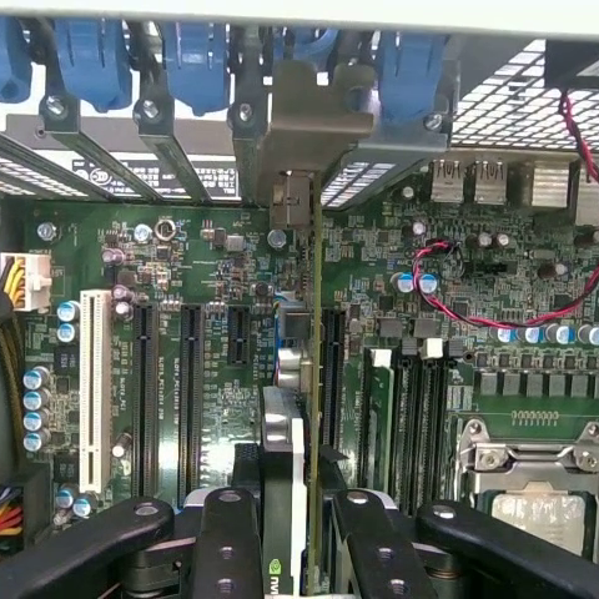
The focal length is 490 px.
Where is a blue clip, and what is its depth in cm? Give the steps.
Pixel: (95, 56)
Edge pixels: (60, 69), (127, 57)
Span in the image = √((127 - 60)² + (69 - 57)²) = 68 px
True span ≈ 1.3 cm
Depth = focal length · true span / span in the image = 490 · 1.3 / 68 = 9.4 cm
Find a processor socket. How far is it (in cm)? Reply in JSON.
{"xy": [532, 488], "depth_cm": 22.0}
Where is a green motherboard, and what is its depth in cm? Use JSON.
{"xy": [215, 287], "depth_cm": 21.7}
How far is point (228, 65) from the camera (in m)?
0.098
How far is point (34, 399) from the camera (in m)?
0.211
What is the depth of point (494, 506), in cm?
21.9
